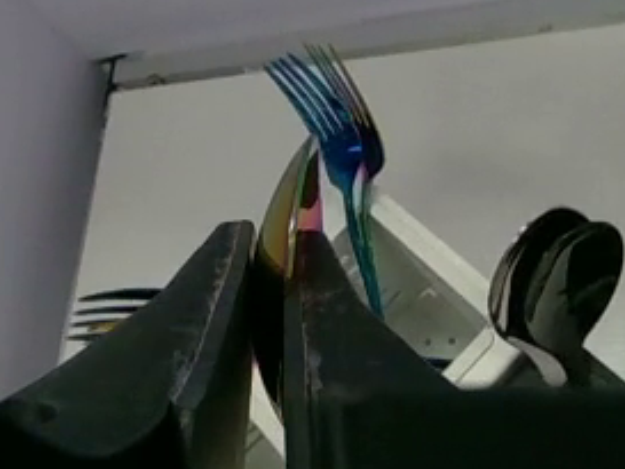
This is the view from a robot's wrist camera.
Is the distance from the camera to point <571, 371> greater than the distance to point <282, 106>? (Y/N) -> N
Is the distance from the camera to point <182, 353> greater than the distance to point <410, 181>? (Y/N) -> N
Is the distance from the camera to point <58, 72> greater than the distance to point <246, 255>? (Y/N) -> Y
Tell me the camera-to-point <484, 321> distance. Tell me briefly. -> The estimated depth of point <484, 321> from the camera is 34.1 cm.
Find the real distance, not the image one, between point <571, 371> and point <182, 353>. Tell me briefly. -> The estimated distance from point <182, 353> to point <571, 371> is 24.5 cm.
